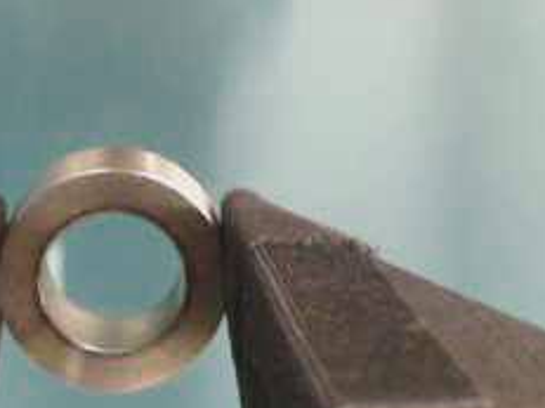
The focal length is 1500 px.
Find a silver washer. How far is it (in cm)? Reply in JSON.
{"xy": [97, 352], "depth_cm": 16.1}
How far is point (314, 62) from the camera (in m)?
0.27
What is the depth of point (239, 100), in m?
0.26
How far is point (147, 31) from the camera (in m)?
0.27
